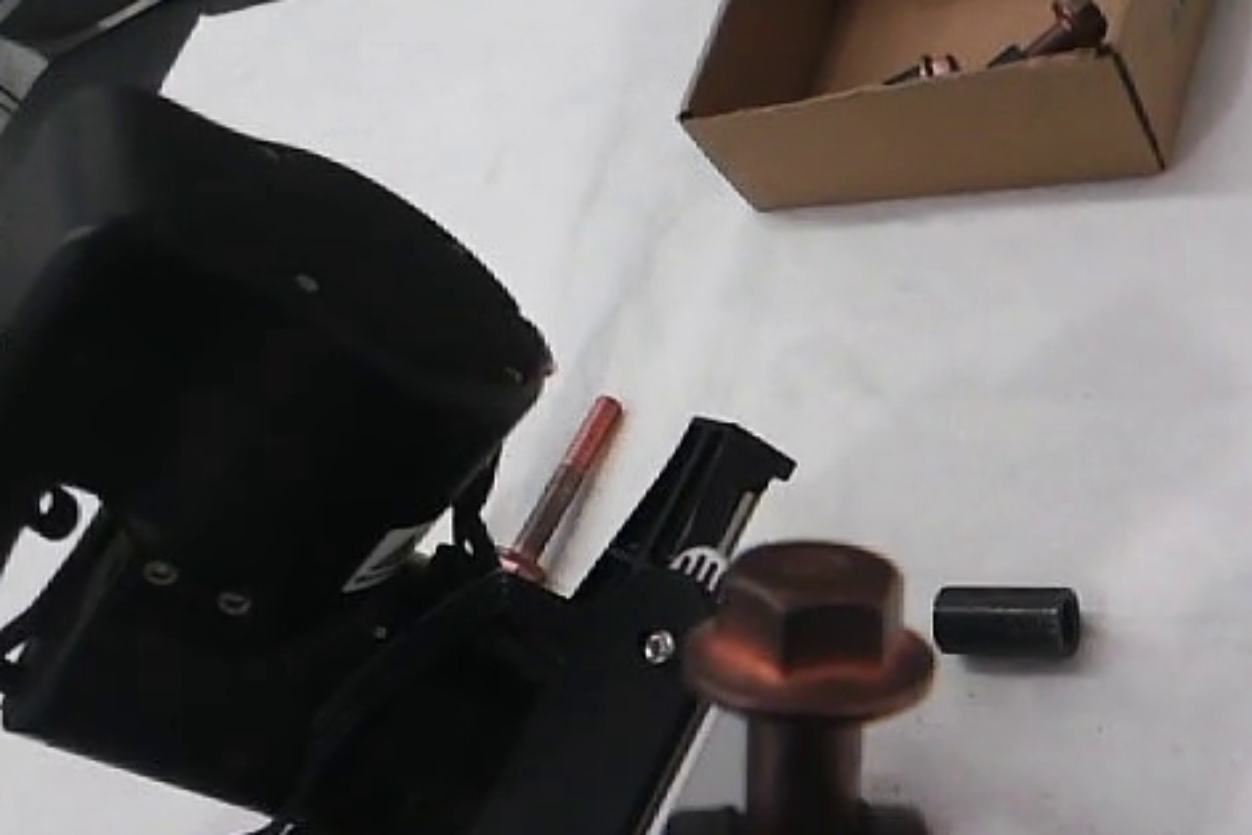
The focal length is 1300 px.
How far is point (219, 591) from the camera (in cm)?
20.2
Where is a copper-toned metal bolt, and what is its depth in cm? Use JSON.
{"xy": [804, 623], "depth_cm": 8.9}
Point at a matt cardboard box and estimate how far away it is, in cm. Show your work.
Position in the image: (937, 136)
Opposite edges: (697, 69), (1192, 69)
Size in pixels = 1192 - 697 = 495 px
Real size ≈ 15.0 cm
Distance from the camera = focal length · real size / size in pixels = 1300 · 15.0 / 495 = 39.4 cm
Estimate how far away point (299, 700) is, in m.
0.218
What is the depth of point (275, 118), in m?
0.642
